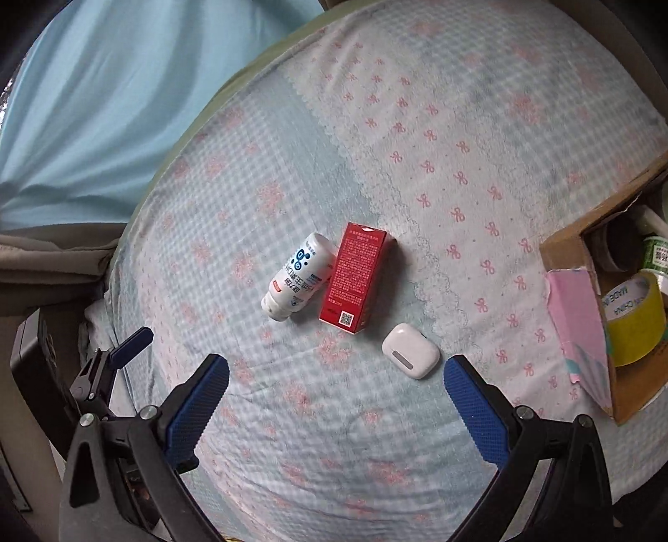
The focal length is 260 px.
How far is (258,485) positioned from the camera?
1.195 feet

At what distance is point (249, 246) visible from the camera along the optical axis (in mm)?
350

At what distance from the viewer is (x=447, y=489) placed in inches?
8.94

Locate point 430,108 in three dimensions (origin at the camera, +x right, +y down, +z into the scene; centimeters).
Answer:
(11.3, -20.9, 23.4)

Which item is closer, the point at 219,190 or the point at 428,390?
the point at 428,390

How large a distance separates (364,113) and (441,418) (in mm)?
380

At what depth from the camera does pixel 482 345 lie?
0.23 metres

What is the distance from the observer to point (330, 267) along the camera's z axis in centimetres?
26.4

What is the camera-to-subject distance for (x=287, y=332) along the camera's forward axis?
0.33 m

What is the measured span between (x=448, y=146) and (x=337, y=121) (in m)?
0.15

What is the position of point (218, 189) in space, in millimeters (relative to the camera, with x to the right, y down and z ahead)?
(-197, -162, 380)

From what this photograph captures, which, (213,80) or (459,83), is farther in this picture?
(213,80)

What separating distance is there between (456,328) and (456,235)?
95 millimetres

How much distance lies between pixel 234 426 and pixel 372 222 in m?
0.40

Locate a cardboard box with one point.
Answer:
[584, 233]

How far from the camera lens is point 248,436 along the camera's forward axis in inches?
14.50

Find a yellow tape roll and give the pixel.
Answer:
[636,323]

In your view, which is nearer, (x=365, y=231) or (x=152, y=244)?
(x=365, y=231)

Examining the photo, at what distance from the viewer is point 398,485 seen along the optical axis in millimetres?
257
